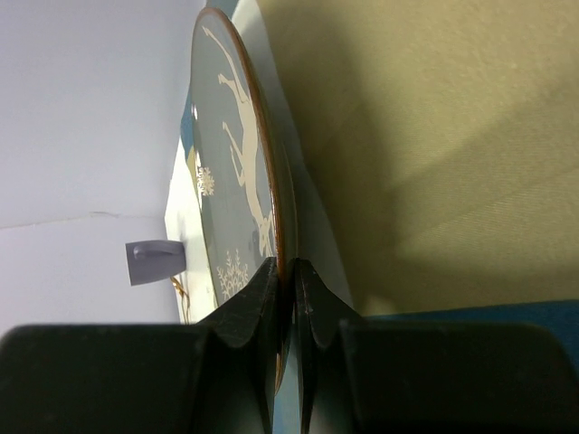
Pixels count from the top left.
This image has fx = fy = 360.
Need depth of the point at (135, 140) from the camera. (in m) It's 0.632 metres away.
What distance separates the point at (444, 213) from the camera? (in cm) 10.7 centimetres from the camera.
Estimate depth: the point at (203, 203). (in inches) About 12.3 inches.
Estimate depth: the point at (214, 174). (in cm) About 27.0 centimetres from the camera.
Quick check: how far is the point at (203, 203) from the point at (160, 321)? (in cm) Around 73.5 centimetres.
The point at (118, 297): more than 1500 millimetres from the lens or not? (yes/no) No.
